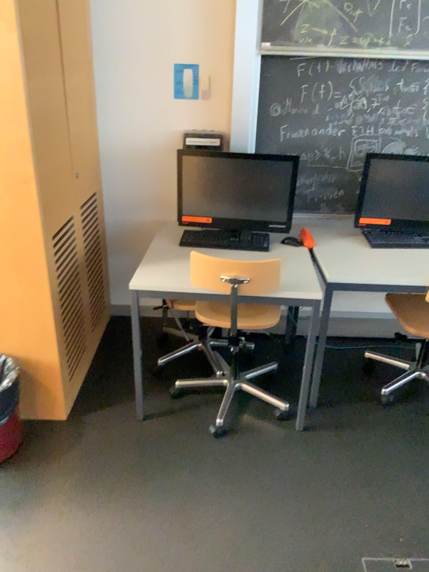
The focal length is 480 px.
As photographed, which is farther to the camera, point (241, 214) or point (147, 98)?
point (147, 98)

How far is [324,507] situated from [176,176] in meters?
1.63

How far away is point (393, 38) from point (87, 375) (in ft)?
7.58

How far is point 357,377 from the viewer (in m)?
2.63

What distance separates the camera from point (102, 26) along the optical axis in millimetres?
2518

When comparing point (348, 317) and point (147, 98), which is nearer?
point (147, 98)

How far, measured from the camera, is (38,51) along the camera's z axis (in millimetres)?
1727

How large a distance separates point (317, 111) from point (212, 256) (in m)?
1.15

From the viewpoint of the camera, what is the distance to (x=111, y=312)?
3.23 meters

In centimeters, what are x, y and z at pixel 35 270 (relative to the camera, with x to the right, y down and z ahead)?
(-73, -4, 196)

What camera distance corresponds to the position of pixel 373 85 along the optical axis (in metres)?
2.49

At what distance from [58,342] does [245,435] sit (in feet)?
3.14

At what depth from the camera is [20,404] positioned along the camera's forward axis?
7.15ft

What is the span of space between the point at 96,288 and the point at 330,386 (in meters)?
1.41

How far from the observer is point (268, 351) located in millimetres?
2859

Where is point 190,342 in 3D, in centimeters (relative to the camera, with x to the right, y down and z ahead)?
(-14, 38, 290)

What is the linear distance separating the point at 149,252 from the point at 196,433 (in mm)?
879

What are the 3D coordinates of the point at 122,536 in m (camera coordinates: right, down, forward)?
(-0.33, 0.93, 1.72)

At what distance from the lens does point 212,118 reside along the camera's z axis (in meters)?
2.70

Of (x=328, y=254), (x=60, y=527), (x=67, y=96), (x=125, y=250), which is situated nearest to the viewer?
(x=60, y=527)

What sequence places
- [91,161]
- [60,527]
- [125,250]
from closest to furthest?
[60,527], [91,161], [125,250]

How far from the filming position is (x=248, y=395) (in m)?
2.36
